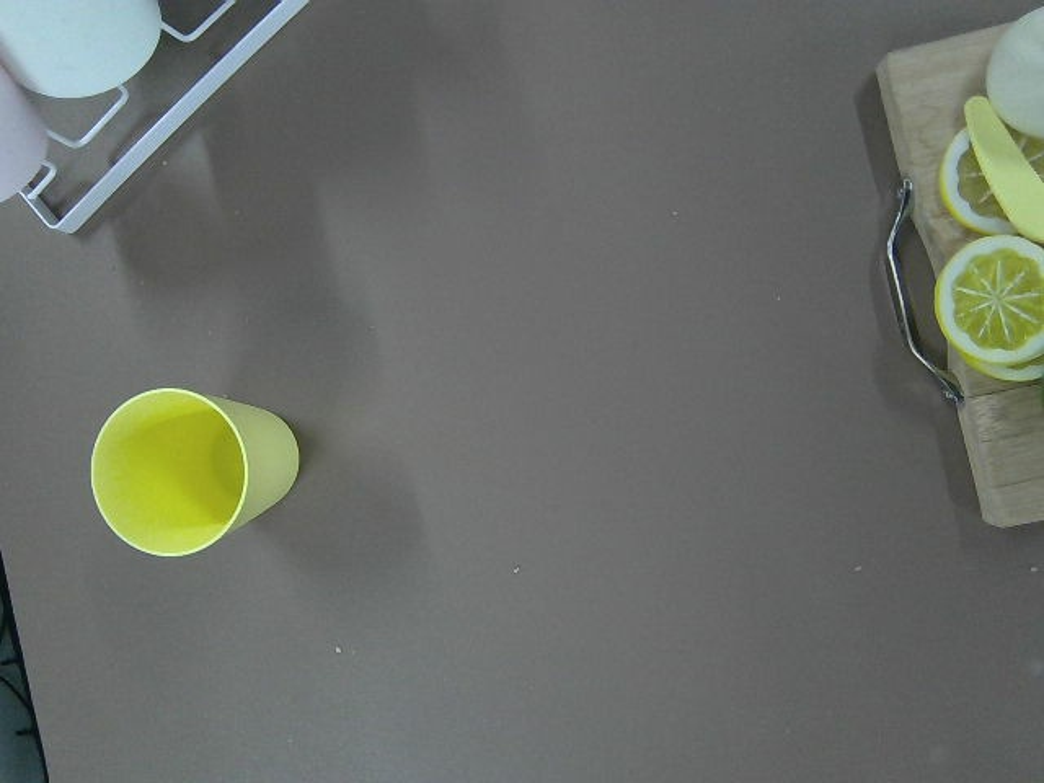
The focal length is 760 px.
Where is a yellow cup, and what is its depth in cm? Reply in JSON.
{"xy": [170, 475], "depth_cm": 37.2}
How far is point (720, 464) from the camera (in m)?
0.380
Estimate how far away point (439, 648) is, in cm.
39.3
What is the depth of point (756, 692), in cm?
37.5
